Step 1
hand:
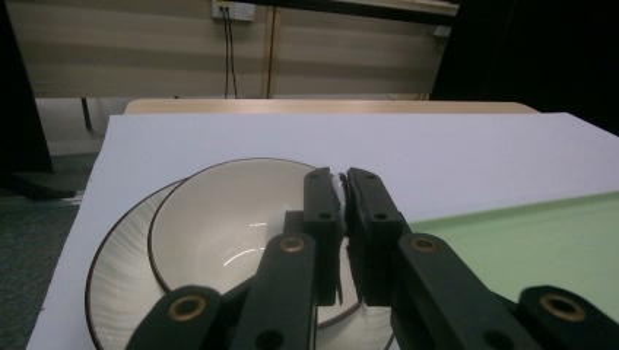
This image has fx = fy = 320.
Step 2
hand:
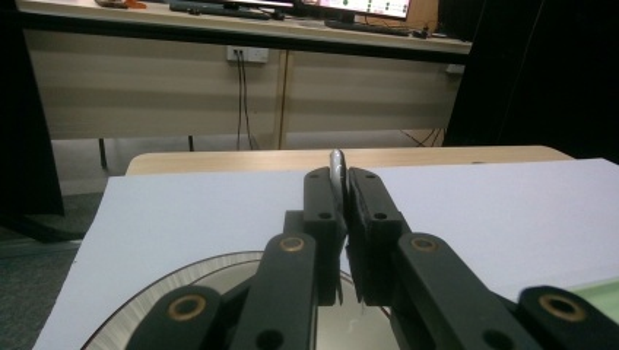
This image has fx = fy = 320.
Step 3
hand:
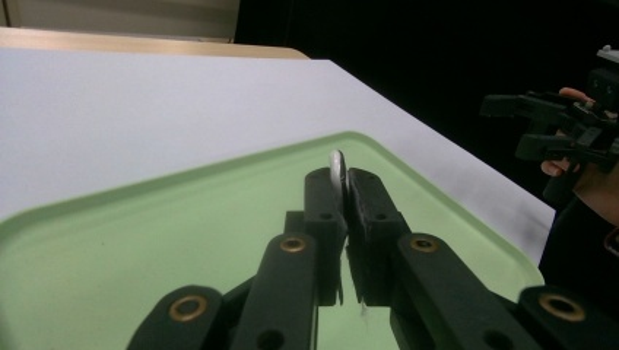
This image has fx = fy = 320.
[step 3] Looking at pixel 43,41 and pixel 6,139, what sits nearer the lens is pixel 6,139.
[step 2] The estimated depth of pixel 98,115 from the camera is 1238 mm.
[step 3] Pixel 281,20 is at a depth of 1393 mm.
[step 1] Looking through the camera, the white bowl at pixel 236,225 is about 202 mm away.
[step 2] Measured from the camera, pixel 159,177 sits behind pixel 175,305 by 296 mm.
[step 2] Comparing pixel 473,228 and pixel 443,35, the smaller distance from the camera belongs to pixel 473,228.
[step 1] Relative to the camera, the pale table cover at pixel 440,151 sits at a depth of 411 mm.
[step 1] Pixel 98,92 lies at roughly 1264 mm from the camera.
